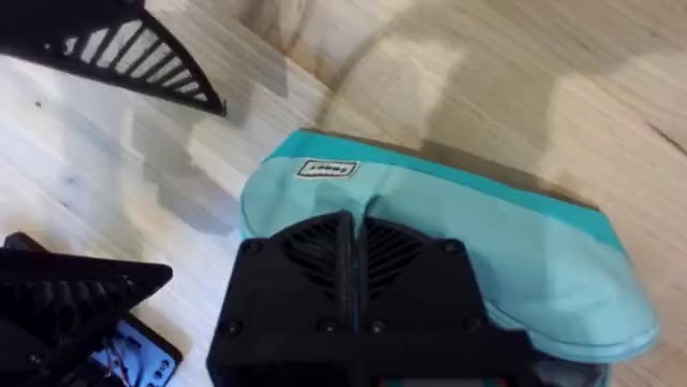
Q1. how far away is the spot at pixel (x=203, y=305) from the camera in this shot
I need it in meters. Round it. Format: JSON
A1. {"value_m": 0.34}

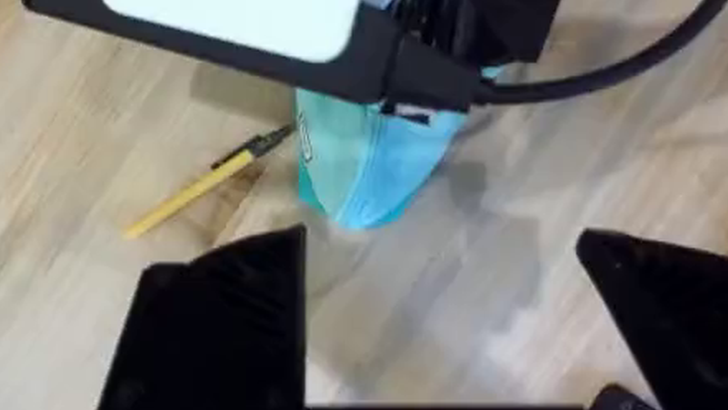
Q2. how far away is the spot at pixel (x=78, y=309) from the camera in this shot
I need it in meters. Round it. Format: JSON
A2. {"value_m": 0.44}

